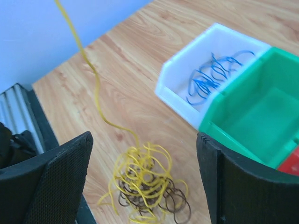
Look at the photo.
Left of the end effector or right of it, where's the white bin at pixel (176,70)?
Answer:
Looks like right.
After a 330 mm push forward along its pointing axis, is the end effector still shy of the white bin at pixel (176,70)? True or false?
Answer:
false
